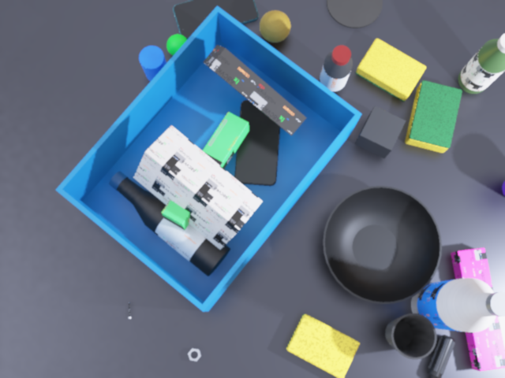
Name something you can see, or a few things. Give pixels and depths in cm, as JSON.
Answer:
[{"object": "phone", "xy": [257, 148], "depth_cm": 110.7}, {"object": "sponge", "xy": [323, 346], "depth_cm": 102.9}]

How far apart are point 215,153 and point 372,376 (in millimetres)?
453

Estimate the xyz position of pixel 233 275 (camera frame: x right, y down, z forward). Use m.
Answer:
(-0.030, 0.134, 0.974)

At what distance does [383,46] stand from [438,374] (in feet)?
1.872

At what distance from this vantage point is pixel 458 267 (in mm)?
1051

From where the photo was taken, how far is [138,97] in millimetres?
1011

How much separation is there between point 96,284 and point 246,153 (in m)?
0.344

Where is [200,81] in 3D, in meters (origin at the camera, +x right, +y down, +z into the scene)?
(-0.094, -0.196, 1.139)

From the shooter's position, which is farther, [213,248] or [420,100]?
[420,100]

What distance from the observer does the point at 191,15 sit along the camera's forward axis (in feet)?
3.800

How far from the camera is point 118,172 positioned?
106.7cm

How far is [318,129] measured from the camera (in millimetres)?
1122

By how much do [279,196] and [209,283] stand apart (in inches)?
7.61

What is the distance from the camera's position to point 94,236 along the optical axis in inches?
42.87

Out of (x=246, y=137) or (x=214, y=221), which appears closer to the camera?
(x=214, y=221)

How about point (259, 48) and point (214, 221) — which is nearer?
point (214, 221)

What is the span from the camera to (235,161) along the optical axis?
1111mm

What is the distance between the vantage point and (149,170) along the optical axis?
0.975 meters
